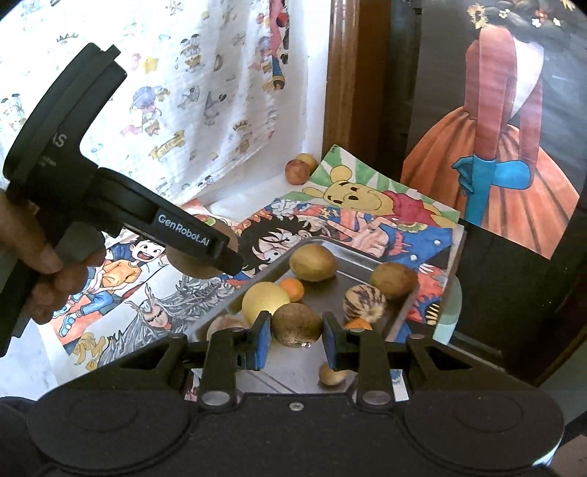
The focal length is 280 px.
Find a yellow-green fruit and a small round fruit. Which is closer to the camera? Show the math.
Yellow-green fruit: at (266, 295), depth ≈ 30.2 cm
Small round fruit: at (296, 327), depth ≈ 13.3 cm
Depths: 13.3 < 30.2
Answer: small round fruit
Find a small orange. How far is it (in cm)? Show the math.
Position in the image: (292, 285)
Edges: (286, 278), (301, 298)
Apparent span = √((301 - 286)² + (298 - 278)²) = 25 px
Actual span ≈ 3.2 cm
Distance from the camera = focal length · actual span / apparent span = 280 · 3.2 / 25 = 35.8 cm
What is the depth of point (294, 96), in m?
0.616
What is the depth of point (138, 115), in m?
0.325
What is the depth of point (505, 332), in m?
0.804
